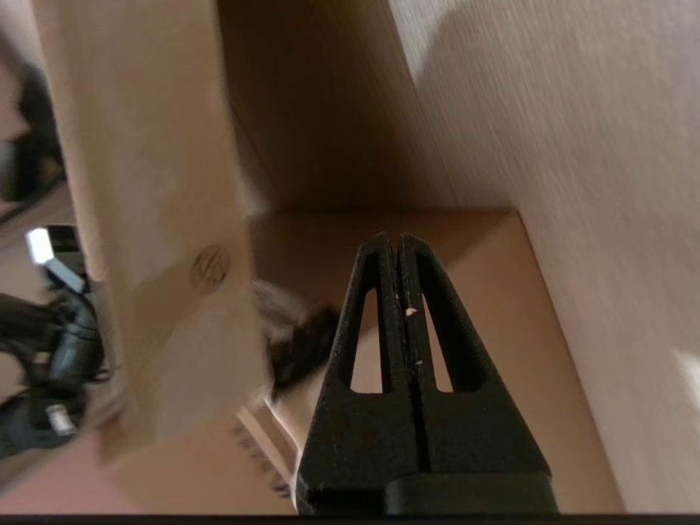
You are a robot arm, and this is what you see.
Checking the spot at (20, 349) against the spot at (6, 170), the farther from the camera turns out to be the spot at (6, 170).
In camera coordinates, the spot at (74, 396) has a depth of 20 inches.
Looking through the camera, the spot at (41, 425) is about 20 inches away.
A string stretched from the spot at (41, 425) to the spot at (6, 170) would measure 40 inches.
The distance from the spot at (20, 349) to the spot at (74, 396) is 3 inches.
